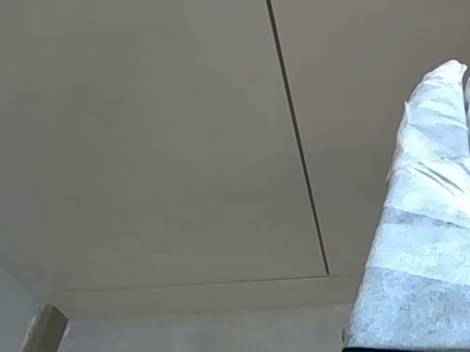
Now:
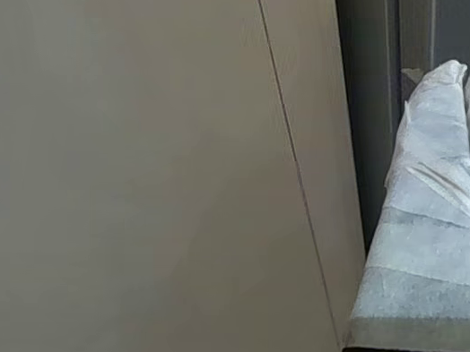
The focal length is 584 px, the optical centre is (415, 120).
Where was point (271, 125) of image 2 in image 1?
out of view
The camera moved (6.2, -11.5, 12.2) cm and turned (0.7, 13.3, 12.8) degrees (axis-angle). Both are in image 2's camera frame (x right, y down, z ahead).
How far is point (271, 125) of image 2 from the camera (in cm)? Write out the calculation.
Same point in image 1: out of view, so can't triangulate
Depth by eye ≈ 60.2 cm
